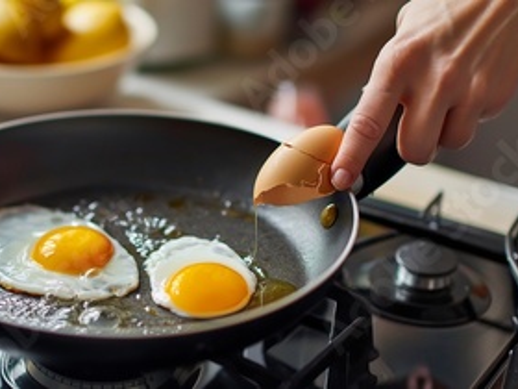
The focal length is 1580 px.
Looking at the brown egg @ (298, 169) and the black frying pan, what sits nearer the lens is the brown egg.
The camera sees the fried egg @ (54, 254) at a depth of thirty-eight inches.
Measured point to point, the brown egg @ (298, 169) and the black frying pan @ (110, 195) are seven inches apart.
